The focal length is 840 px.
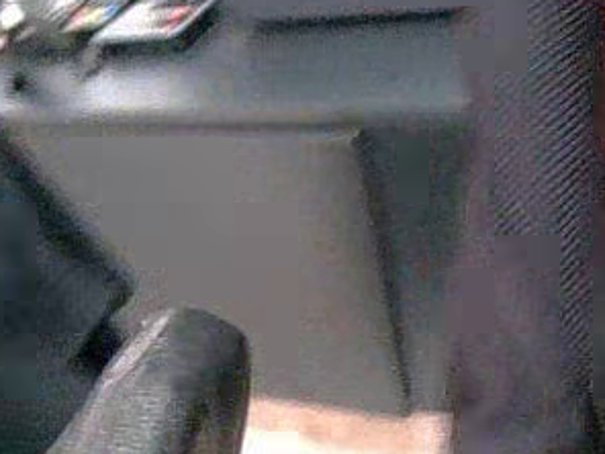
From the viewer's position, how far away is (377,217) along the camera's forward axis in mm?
699

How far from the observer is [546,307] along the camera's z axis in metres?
0.093

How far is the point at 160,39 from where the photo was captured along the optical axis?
824 millimetres

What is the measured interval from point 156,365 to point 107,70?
78.1cm

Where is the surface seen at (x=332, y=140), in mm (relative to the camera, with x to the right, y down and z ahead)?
(24, -67, 660)

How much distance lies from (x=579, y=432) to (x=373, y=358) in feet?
2.348

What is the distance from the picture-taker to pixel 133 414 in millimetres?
69

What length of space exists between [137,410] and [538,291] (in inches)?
1.88

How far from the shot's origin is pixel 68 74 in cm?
83.2

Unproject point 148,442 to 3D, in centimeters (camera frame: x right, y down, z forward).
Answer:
(-1.2, 1.7, 6.5)

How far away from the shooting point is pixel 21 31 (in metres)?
0.835

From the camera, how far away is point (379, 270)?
2.393 ft

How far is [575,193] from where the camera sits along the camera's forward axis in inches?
3.66

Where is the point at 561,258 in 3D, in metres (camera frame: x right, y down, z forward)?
(0.029, 0.004, 0.093)

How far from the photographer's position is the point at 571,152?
0.092 meters
